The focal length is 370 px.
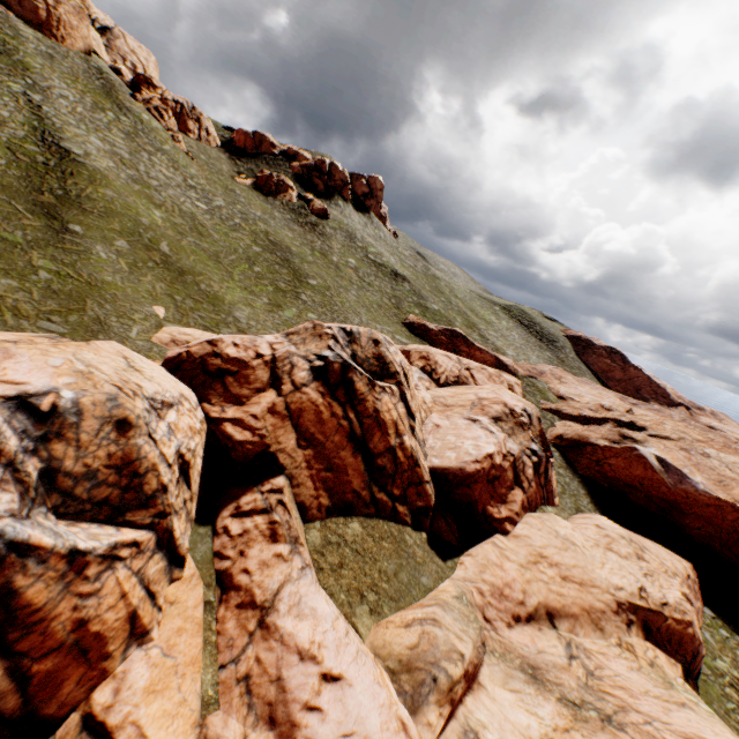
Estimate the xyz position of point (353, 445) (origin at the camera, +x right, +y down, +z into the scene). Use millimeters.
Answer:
(-874, 4241, 20719)

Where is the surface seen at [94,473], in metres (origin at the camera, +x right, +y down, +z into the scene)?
(-8.47, 3.21, 11.37)

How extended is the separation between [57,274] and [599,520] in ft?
137

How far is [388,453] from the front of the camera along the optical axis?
21.8 m

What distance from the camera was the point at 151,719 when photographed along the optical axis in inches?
418

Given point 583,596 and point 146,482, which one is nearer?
point 146,482

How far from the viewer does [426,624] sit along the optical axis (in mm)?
15695

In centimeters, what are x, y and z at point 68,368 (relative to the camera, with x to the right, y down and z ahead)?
(-1000, -2, 1228)

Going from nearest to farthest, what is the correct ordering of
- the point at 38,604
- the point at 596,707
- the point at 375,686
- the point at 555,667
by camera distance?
the point at 38,604
the point at 375,686
the point at 596,707
the point at 555,667

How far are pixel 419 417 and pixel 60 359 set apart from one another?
2155 centimetres

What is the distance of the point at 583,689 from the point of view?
16.5 metres

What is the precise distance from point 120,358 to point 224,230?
29.9 m

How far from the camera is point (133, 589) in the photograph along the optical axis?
1145 centimetres

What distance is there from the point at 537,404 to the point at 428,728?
134 ft

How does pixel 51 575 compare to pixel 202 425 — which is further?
pixel 202 425

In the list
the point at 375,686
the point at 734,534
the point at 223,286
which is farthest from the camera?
the point at 734,534

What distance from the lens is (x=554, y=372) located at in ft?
198

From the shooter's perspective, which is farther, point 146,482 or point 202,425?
point 202,425

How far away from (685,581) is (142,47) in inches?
4667

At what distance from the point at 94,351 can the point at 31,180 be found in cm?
2263

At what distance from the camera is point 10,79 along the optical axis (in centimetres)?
3284

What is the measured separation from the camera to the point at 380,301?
4944cm

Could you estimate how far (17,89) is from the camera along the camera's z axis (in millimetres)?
32375
